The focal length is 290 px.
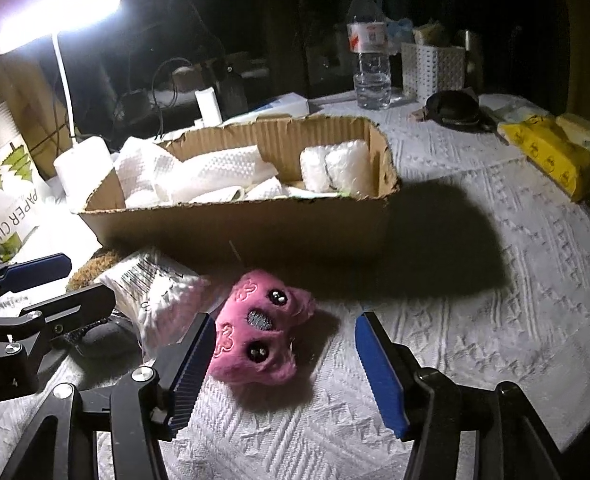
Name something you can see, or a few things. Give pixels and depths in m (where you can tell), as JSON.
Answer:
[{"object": "water bottle", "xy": [370, 50]}, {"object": "pink plush toy", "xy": [264, 334], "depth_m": 0.155}, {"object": "cardboard box", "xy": [242, 225], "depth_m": 0.193}, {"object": "white tablecloth", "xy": [502, 310], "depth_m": 0.165}]

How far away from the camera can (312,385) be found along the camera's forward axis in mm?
154

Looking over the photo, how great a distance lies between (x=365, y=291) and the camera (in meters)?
0.20

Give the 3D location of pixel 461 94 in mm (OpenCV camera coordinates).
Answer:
(259, -223, 353)

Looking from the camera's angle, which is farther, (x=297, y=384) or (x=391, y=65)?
(x=391, y=65)

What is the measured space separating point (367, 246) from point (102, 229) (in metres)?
0.22

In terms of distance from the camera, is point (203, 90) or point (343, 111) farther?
point (343, 111)

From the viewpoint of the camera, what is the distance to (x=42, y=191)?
32.6 cm

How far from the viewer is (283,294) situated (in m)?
0.18

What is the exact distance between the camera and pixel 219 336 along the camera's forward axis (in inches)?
6.16

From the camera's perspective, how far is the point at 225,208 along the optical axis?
0.585 feet

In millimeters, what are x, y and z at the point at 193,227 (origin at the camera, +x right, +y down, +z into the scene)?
(-72, -9, 199)

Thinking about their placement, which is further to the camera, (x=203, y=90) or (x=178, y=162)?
(x=203, y=90)

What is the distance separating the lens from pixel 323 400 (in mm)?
146

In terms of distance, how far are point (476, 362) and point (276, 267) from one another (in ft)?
0.52

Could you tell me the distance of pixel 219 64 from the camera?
38.8 cm

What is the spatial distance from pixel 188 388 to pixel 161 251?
178mm

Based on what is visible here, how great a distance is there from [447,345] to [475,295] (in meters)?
0.05
